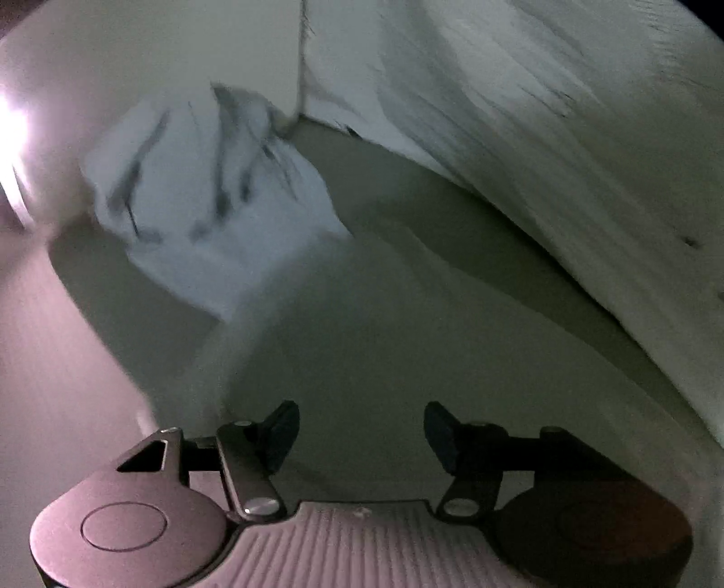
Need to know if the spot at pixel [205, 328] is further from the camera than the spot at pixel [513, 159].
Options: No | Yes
No
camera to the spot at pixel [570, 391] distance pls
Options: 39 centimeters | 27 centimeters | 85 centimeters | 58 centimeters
27 centimeters
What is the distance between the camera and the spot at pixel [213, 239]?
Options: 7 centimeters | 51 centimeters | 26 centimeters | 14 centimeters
26 centimeters
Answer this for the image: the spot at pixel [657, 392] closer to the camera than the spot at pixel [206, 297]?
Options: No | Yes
No
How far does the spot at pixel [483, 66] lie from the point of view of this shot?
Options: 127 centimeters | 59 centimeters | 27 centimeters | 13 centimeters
27 centimeters
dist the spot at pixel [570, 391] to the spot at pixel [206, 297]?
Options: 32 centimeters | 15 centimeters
32 centimeters
